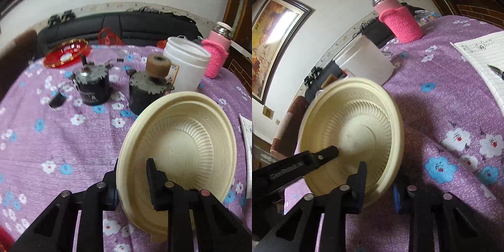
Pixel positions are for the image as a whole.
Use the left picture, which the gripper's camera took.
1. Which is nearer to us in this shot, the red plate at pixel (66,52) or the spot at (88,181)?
spot at (88,181)
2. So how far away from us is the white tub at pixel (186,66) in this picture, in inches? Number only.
5.9
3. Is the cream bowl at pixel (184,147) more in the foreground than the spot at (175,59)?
Yes
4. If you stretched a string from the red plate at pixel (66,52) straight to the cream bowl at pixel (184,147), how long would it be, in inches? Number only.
18.3
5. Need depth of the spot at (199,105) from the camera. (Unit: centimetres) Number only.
10.5
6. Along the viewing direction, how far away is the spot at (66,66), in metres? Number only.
0.284
